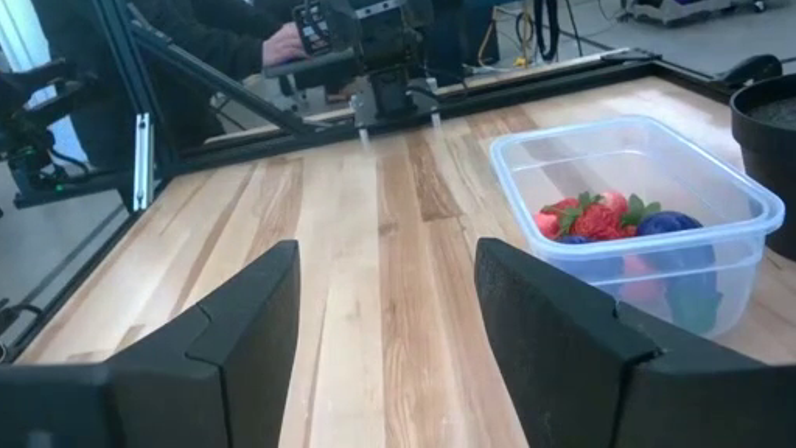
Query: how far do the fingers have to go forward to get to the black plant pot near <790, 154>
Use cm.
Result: approx. 18.2 cm
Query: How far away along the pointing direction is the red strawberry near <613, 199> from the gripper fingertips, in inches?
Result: approx. 9.8 in
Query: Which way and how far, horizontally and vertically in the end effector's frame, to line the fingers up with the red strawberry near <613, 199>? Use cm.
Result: right 19.2 cm and down 9.6 cm
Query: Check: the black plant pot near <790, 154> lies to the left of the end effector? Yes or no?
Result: no
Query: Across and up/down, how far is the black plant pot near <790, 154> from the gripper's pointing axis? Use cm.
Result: right 25.2 cm and down 3.8 cm
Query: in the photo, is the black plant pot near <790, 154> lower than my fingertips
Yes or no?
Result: no
